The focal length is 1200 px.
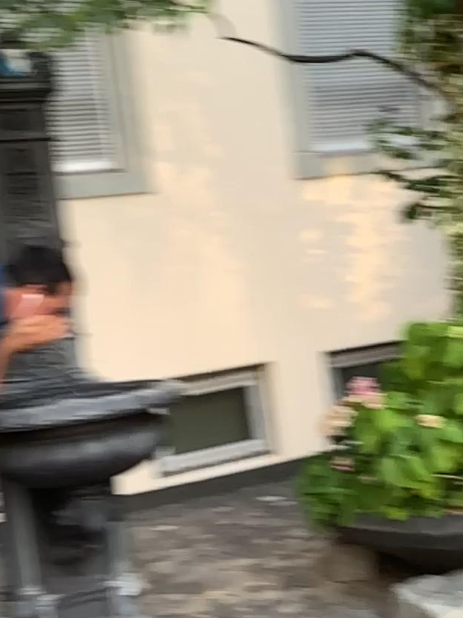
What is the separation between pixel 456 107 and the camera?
4.78m

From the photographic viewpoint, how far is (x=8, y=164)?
3.85 m

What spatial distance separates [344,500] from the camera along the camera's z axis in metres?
4.42

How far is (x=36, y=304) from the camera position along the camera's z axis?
138 inches

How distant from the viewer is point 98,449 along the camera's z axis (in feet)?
11.2

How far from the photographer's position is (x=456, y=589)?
12.7 ft

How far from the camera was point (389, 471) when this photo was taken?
13.4ft

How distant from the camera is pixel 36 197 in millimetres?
3871
